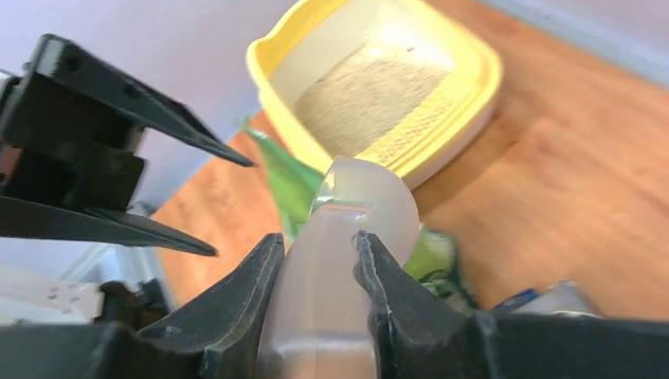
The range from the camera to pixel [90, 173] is 25.2 cm.
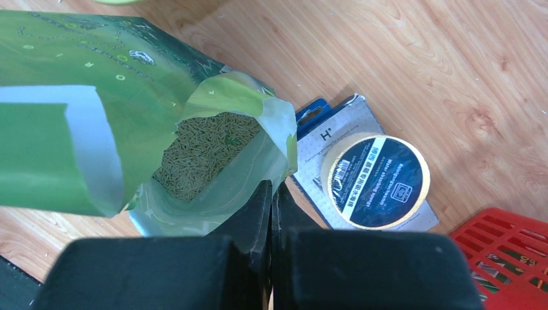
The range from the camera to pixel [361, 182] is 28.2 cm.
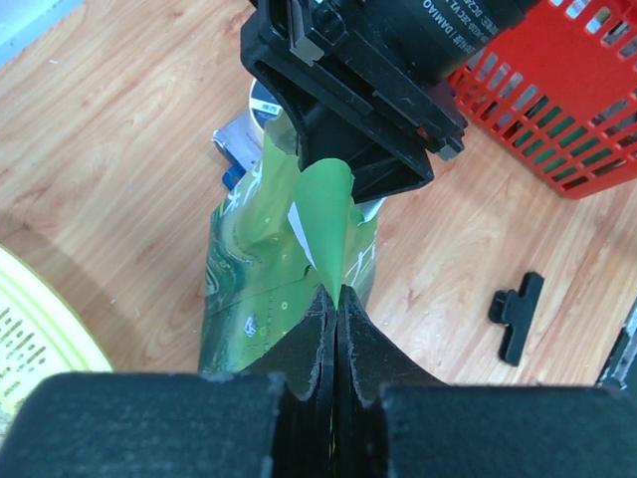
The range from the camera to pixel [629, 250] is 46.7 cm.
